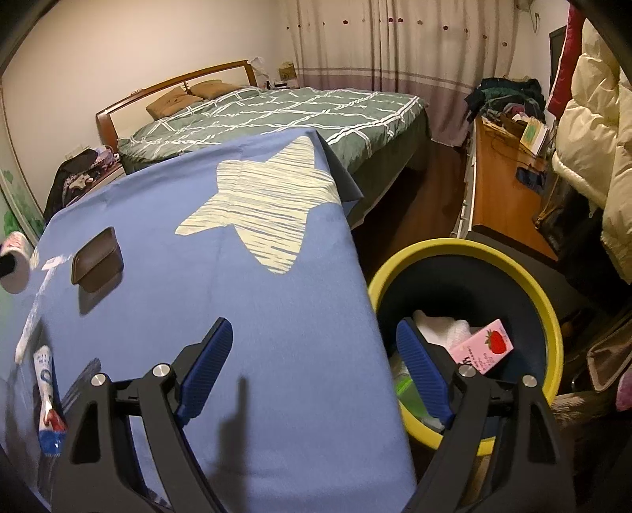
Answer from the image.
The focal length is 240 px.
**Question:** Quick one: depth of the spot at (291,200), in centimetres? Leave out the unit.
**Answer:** 23.9

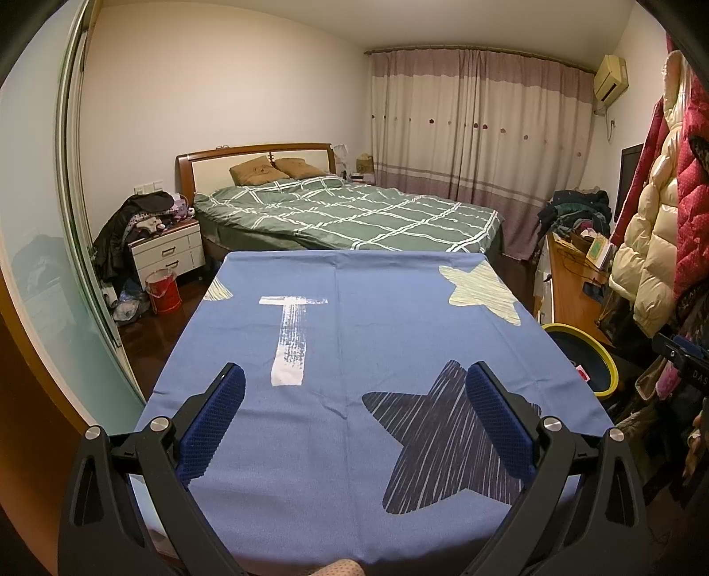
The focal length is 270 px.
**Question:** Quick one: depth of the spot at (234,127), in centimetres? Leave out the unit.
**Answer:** 200.0

